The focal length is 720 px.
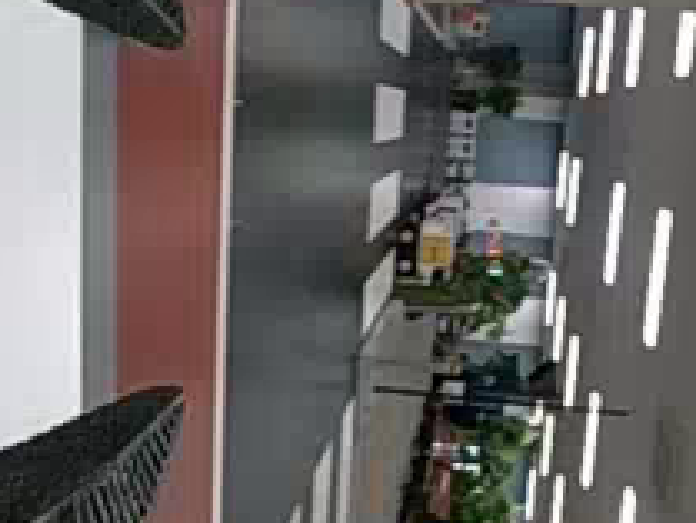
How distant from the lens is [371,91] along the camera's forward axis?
6.302 metres

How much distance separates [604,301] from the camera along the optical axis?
8.796 meters

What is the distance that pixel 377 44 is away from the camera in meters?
6.444

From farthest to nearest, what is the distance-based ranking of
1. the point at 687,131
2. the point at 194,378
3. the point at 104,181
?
1. the point at 687,131
2. the point at 194,378
3. the point at 104,181

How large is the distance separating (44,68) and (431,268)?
28.560 feet

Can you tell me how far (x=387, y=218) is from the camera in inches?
314.54

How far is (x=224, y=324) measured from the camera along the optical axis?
11.118ft

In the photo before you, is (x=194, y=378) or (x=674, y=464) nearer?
(x=194, y=378)

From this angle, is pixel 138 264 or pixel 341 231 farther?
pixel 341 231

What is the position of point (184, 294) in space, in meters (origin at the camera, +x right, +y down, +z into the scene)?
(-0.608, 0.123, 2.916)

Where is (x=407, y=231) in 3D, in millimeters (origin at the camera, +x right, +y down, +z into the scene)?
(812, -396, 9445)

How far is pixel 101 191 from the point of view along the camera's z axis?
87.45 inches

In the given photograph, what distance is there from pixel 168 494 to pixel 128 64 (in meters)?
1.636

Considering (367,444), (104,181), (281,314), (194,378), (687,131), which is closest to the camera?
(104,181)

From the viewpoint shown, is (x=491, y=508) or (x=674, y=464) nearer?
(x=674, y=464)

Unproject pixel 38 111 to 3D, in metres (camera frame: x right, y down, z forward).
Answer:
(-0.199, -0.099, 0.501)

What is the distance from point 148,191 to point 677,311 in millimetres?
4538

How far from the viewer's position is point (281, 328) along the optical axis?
4.288m

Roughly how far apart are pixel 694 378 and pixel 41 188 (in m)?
5.302

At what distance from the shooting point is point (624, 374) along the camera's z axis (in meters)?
7.369

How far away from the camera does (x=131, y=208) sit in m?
2.416

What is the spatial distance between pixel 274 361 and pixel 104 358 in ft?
6.183

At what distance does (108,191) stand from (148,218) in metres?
0.284
